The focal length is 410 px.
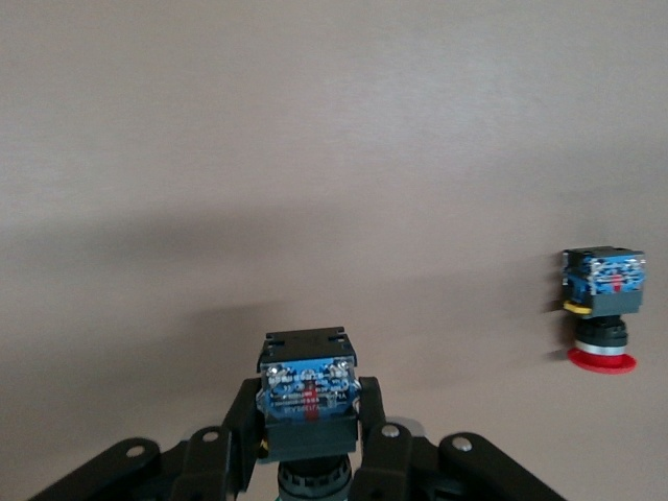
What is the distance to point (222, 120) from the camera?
237 mm

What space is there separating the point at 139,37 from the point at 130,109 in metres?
0.040

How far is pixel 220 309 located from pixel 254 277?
31 mm

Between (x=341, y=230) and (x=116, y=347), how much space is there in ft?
0.536

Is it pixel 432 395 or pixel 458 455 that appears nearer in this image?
pixel 458 455

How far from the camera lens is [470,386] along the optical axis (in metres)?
0.284

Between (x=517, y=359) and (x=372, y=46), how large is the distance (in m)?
0.228

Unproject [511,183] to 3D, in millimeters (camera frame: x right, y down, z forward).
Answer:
(112, -44, 257)

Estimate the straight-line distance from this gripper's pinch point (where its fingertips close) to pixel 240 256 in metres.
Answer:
0.117

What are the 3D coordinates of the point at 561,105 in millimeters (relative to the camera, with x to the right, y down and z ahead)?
(140, -91, 250)

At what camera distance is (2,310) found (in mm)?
248

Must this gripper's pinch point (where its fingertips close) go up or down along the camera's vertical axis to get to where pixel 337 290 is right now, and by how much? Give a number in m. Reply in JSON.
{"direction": "up", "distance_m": 0.035}

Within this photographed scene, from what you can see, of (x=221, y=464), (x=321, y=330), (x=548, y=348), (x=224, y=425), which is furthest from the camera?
(x=548, y=348)

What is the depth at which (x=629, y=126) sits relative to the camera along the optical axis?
0.256m

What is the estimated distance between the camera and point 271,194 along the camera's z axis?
0.811 ft

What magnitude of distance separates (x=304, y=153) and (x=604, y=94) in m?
0.192

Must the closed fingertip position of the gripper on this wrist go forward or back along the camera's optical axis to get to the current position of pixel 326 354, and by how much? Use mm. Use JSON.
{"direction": "back", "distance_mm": 19}

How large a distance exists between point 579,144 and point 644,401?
19.9 cm

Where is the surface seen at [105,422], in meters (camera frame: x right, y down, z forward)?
(-0.154, 0.114, 0.268)

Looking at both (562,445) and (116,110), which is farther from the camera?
(562,445)

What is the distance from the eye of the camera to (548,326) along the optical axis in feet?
0.915

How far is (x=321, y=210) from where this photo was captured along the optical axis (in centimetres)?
25.1

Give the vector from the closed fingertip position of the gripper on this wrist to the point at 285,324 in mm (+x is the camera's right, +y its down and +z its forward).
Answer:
(-22, -13, 100)

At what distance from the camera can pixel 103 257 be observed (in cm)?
24.7

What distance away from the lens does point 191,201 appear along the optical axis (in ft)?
0.802

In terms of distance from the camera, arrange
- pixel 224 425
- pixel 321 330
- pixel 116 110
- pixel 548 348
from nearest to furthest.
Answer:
pixel 224 425, pixel 321 330, pixel 116 110, pixel 548 348

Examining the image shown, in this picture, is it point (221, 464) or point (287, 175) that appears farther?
point (287, 175)
